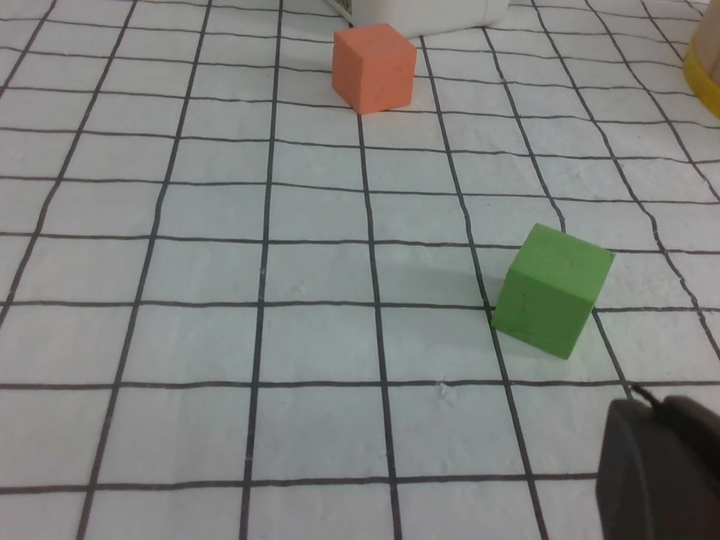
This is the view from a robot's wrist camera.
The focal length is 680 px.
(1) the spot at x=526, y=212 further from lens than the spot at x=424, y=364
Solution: Yes.
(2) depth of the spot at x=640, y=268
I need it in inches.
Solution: About 12.6 inches.
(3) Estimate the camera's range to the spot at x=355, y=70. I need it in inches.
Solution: About 15.0 inches.
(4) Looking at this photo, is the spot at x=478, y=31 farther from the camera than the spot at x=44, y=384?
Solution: Yes.
